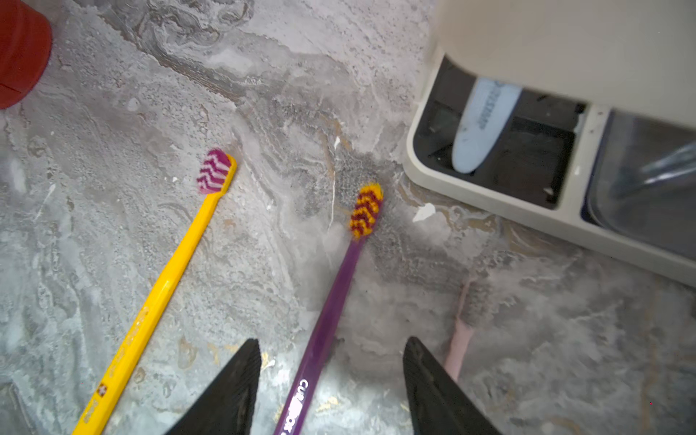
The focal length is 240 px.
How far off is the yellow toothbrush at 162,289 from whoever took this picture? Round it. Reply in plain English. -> The yellow toothbrush at 162,289 sits about 6 in away.
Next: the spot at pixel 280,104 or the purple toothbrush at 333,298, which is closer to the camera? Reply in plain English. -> The purple toothbrush at 333,298 is nearer the lens.
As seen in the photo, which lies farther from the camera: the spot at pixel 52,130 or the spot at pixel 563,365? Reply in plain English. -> The spot at pixel 52,130 is further.
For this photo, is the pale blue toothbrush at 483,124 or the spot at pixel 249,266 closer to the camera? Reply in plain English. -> The pale blue toothbrush at 483,124 is in front.
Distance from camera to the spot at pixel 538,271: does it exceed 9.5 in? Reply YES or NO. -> NO
